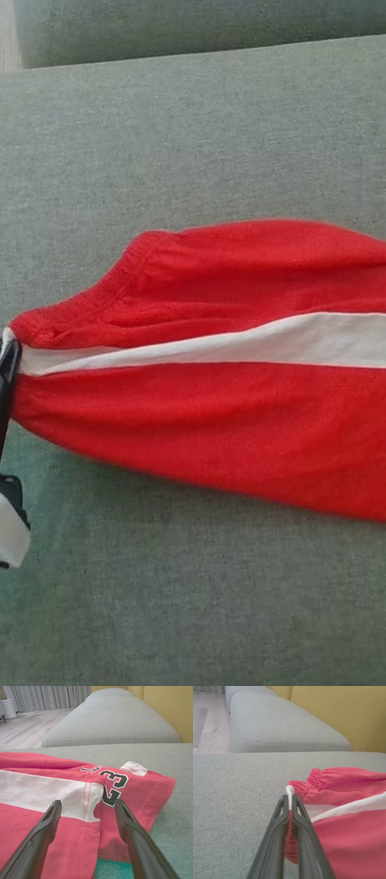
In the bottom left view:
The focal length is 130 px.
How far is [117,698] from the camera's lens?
44.34 inches

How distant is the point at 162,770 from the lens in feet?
0.726

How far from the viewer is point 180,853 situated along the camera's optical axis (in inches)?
4.65

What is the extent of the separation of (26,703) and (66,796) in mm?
4054

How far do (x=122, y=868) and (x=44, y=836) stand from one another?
0.252 ft

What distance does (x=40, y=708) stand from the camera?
3.289 metres

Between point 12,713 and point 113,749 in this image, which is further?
point 12,713

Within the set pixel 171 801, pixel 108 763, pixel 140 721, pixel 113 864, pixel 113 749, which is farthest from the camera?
pixel 140 721

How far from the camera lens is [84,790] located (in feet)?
0.395

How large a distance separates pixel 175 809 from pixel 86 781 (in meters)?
0.110

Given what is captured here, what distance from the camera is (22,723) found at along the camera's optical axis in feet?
7.495

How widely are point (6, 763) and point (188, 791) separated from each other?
0.826 feet

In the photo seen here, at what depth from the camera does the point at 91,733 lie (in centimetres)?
51.9

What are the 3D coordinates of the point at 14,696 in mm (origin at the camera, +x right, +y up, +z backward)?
(-2003, 2097, -3163)

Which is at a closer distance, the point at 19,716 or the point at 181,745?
the point at 181,745

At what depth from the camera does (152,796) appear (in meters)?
0.133

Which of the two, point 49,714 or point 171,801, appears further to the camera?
point 49,714

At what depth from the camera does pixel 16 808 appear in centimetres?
13.1

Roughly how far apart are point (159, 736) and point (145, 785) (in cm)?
43.5

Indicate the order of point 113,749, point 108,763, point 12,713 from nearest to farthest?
point 108,763, point 113,749, point 12,713

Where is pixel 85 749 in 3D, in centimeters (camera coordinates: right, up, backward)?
(-2.6, 7.8, -31.8)

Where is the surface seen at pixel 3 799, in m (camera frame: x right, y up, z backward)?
(-0.101, -0.018, -0.134)
